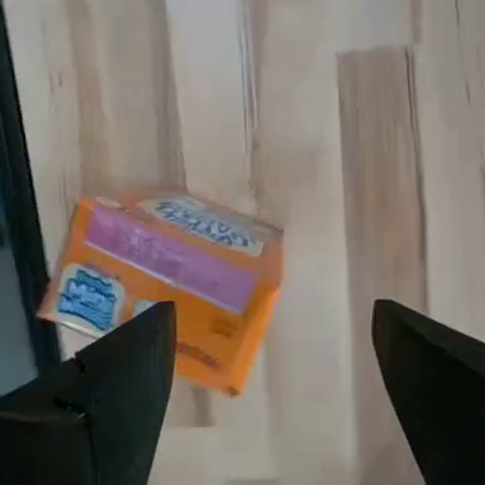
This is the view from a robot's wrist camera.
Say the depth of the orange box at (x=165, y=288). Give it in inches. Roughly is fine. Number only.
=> 5
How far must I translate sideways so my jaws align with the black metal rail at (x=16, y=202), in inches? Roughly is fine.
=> left by 6
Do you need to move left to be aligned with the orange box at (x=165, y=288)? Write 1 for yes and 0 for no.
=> 1
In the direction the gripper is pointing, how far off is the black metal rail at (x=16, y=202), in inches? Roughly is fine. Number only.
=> 7
